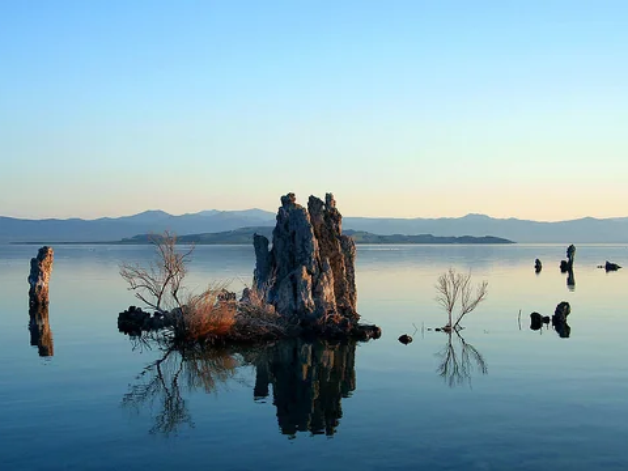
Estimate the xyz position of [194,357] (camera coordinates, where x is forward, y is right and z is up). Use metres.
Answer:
(26.66, -4.17, -4.27)

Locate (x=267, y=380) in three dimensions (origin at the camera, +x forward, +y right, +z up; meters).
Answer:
(22.51, -1.36, -4.24)

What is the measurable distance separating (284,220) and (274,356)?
9.46 meters

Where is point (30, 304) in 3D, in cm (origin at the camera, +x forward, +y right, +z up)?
(3940, -1469, -357)

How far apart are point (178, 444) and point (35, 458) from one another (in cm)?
275

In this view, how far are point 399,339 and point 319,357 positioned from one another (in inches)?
193

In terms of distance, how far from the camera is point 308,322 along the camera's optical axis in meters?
32.8

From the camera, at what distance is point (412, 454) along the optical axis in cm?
1478

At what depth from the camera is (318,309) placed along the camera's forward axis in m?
33.5

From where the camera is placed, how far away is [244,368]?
24529 mm

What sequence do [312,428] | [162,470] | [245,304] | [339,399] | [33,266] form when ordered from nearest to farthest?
[162,470] < [312,428] < [339,399] < [245,304] < [33,266]

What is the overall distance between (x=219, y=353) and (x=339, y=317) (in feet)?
23.7

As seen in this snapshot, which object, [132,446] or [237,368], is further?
[237,368]

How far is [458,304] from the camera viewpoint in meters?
44.2

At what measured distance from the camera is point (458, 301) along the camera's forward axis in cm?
4543

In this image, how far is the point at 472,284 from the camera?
59.7 meters

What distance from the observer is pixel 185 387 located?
21353 mm

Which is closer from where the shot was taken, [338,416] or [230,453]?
[230,453]

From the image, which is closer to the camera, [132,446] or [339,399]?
[132,446]

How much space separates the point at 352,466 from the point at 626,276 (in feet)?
221

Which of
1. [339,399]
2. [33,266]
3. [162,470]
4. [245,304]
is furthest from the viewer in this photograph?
[33,266]

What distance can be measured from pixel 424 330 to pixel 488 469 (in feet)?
65.4

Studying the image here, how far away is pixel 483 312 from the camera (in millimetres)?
41097
